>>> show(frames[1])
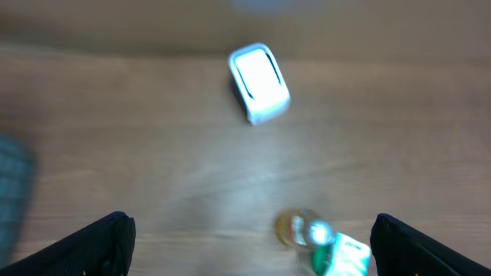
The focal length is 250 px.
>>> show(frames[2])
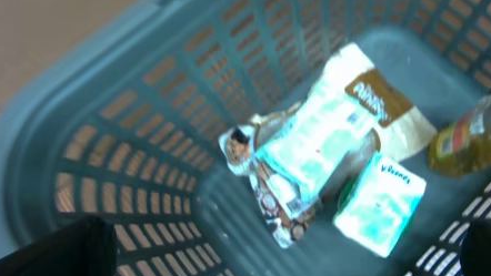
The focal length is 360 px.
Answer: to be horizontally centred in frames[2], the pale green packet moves left.
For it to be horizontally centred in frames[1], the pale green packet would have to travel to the left.
